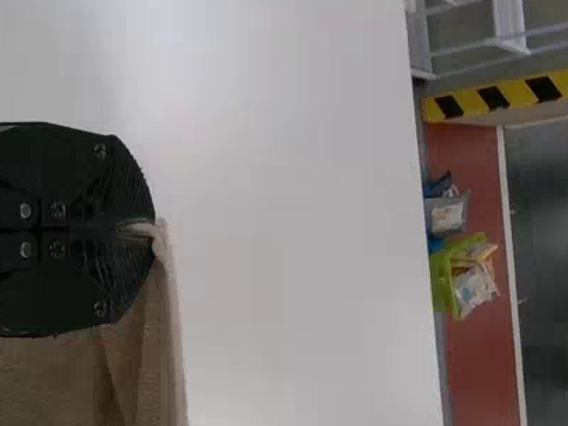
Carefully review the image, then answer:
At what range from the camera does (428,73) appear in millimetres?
2134

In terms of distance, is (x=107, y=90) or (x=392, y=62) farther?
(x=392, y=62)

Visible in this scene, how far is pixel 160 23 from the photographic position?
34.0 centimetres

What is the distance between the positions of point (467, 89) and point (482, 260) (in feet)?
2.203

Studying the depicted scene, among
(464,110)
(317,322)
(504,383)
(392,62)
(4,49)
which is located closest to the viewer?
(4,49)

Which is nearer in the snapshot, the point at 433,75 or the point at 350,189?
the point at 350,189

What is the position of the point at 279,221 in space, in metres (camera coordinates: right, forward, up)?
(-0.003, 0.405, -0.006)

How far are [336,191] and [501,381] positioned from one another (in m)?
2.673

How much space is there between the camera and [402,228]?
0.527 meters

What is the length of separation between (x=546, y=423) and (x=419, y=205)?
11.050 ft

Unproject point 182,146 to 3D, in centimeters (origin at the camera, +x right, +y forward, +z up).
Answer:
(-6.1, 34.6, 4.0)

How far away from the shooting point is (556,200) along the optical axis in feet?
12.030

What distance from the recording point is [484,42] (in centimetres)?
167.6

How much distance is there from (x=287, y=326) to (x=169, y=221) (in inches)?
4.95

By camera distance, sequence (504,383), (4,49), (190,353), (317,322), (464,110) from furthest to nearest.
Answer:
(504,383) → (464,110) → (317,322) → (190,353) → (4,49)

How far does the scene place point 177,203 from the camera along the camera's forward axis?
13.43 inches

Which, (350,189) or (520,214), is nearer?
(350,189)

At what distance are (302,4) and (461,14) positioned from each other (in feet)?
6.215

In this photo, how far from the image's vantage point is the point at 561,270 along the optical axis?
145.22 inches

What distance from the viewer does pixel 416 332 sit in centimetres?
53.6

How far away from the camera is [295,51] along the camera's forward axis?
1.410ft

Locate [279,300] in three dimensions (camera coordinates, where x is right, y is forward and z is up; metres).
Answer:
(-0.003, 0.400, -0.063)

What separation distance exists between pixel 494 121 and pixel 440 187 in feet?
2.264
